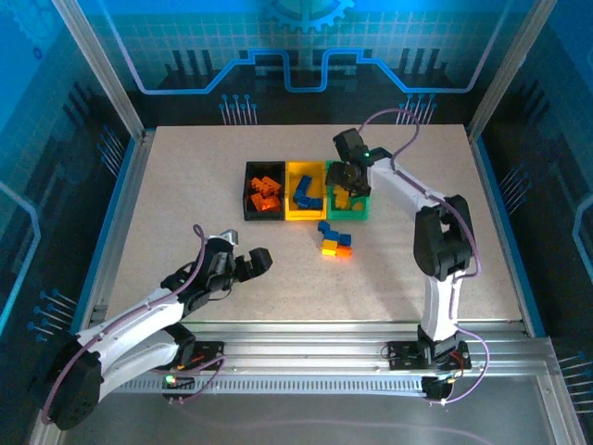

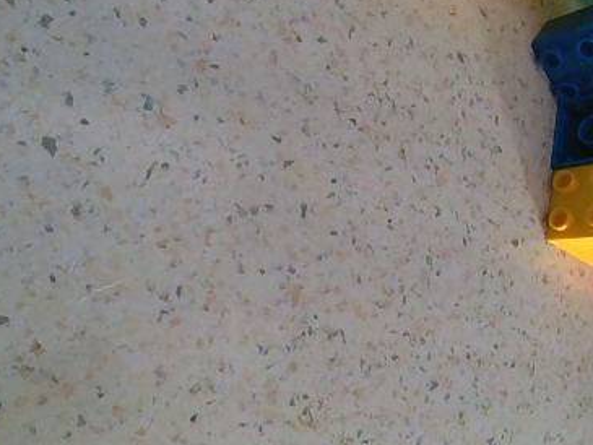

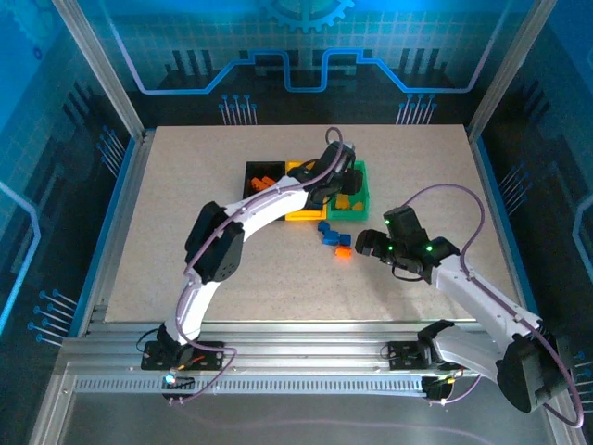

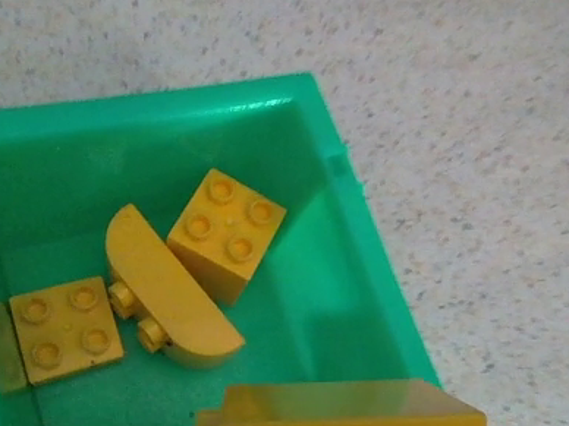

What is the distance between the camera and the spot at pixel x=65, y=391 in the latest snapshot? 20.2 centimetres
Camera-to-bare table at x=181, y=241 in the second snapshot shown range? 16.0 centimetres
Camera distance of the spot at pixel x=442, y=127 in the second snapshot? 22.6 centimetres
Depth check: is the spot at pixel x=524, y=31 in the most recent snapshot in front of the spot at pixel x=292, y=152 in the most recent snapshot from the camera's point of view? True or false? false
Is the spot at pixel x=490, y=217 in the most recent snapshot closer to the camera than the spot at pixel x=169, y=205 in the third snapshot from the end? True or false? false
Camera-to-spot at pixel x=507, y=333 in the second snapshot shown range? 23.9 centimetres
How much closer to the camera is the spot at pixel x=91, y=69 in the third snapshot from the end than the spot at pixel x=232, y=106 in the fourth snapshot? 3.0 centimetres
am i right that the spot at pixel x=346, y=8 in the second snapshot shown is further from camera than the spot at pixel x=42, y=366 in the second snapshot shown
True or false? true
